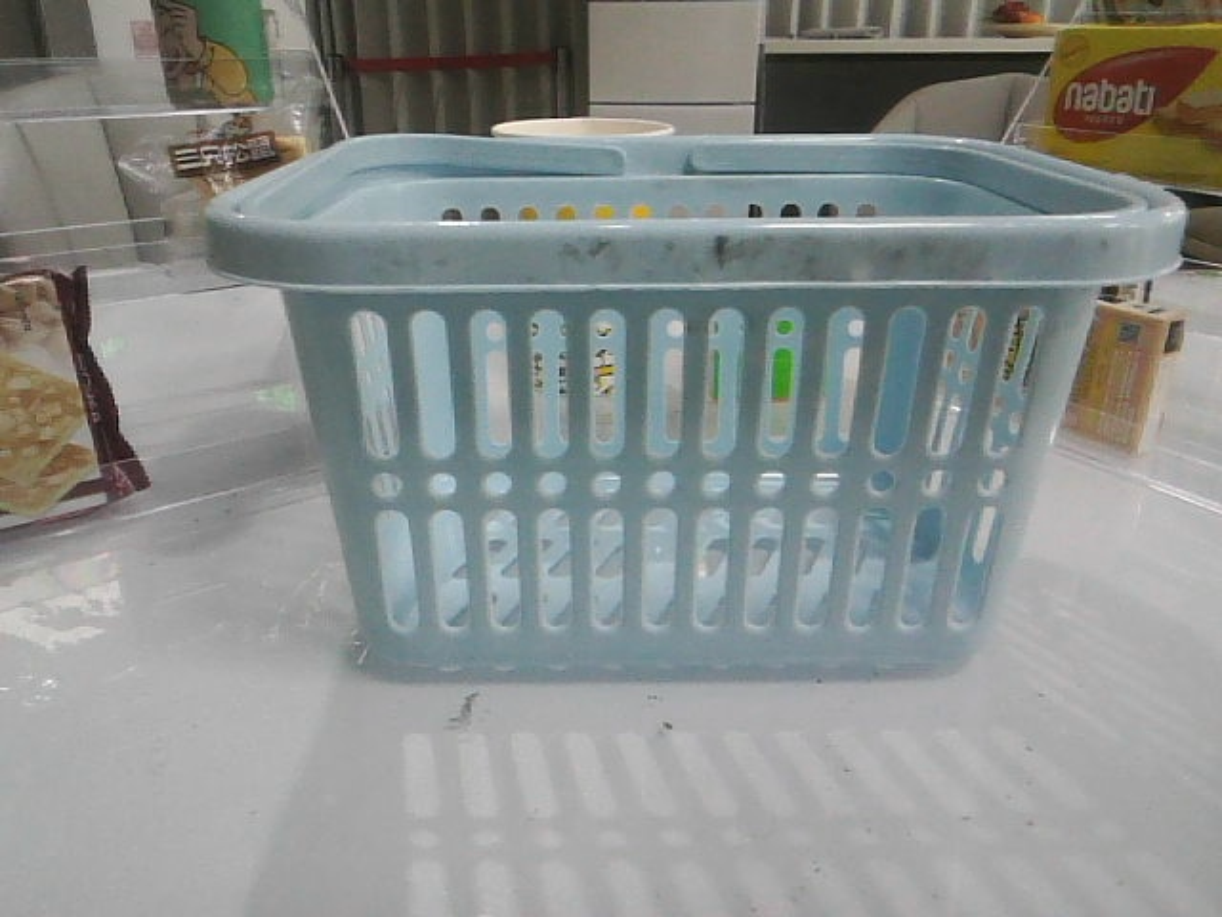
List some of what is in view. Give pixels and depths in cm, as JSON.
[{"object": "packaged bread clear wrapper", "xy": [172, 165], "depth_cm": 54.9}, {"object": "yellow paper popcorn cup", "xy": [564, 125], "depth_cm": 68.0}, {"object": "small yellow snack box", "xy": [1110, 396], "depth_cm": 54.3}, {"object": "beige armchair", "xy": [1001, 106], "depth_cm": 162.9}, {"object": "yellow Nabati wafer box", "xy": [1146, 98], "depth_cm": 58.3}, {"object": "green yellow cartoon snack bag", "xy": [214, 54], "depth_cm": 58.6}]
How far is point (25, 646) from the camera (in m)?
0.392
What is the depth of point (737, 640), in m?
0.356
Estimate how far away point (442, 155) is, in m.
0.471
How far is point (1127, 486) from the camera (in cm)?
51.8
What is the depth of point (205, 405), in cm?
63.8
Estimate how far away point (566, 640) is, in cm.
35.6
